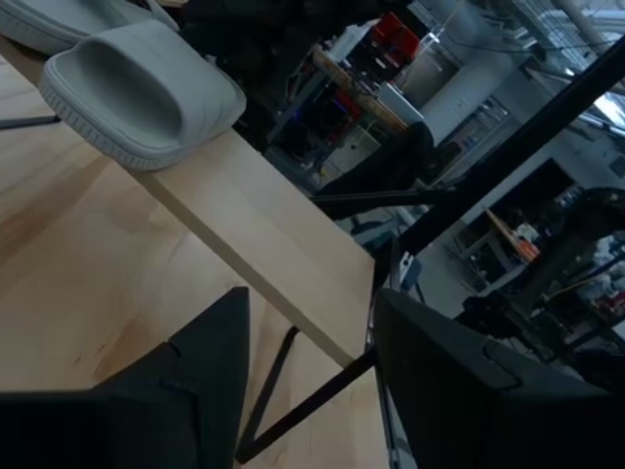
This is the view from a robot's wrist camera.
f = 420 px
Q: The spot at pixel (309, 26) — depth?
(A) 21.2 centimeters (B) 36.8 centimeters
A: B
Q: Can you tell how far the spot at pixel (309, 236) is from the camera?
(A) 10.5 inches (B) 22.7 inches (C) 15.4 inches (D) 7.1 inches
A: C
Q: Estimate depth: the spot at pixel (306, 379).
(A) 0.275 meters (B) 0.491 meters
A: B
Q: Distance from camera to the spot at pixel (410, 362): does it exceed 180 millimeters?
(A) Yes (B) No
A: B
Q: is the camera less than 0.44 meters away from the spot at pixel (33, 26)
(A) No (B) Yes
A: B
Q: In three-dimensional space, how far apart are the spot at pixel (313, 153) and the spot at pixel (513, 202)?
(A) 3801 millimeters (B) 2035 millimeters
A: B
